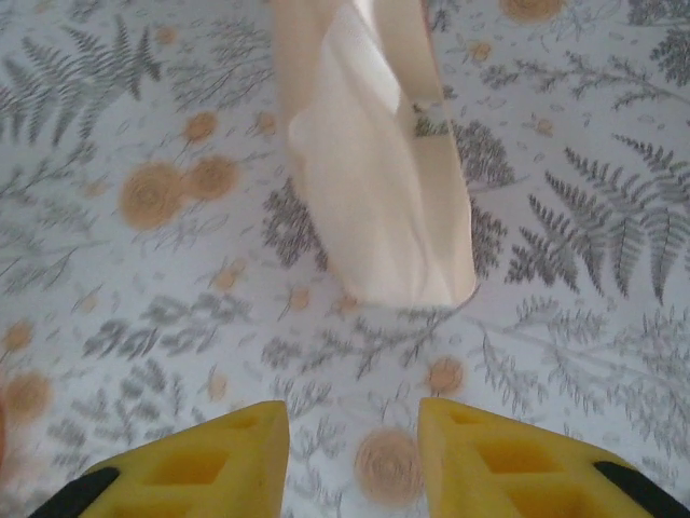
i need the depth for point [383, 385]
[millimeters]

233 millimeters

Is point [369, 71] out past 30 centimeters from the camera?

No

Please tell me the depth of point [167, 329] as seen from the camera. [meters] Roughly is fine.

0.25 meters

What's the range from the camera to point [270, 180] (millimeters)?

267 millimeters

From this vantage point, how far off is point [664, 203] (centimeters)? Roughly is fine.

24 centimeters

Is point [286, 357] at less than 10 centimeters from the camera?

No

